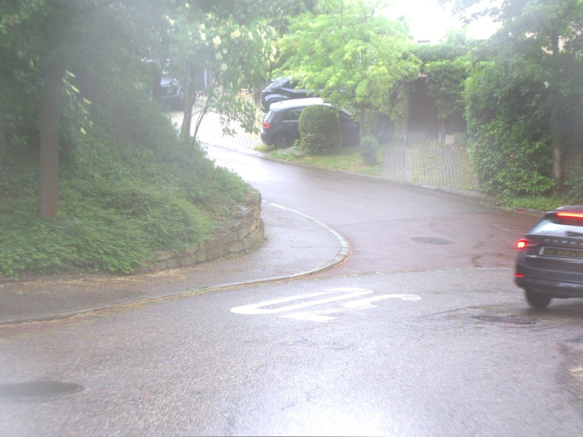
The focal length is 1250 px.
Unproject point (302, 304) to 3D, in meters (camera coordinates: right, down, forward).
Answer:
(0.14, 1.09, 15.91)

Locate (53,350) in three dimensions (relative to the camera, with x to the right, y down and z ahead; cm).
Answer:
(-219, 121, 1145)

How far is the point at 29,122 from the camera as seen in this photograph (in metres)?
20.0

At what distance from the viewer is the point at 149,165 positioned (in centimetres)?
2238

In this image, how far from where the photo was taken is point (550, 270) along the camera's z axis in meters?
16.1

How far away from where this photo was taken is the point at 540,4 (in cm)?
2855

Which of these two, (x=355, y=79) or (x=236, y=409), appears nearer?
(x=236, y=409)

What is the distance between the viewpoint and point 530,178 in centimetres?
3209

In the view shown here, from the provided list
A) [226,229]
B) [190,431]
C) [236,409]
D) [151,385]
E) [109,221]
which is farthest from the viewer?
[226,229]

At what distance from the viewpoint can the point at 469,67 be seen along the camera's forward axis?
38553mm

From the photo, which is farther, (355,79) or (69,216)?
(355,79)

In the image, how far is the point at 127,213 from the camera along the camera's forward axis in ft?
63.9

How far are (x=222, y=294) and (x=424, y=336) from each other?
12.5 ft

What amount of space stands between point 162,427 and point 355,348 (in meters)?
4.52

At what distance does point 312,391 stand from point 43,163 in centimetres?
1181

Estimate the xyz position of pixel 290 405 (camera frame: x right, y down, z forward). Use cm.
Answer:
(-1, 132, 891)

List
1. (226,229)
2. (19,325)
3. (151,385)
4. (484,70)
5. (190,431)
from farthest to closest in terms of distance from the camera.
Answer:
(484,70), (226,229), (19,325), (151,385), (190,431)

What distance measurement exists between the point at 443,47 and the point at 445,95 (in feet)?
6.28

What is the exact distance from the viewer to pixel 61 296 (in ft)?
50.7

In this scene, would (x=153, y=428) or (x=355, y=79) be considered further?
(x=355, y=79)

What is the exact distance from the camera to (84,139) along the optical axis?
21.2 metres

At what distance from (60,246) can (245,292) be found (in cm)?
260

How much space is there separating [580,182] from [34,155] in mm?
15692
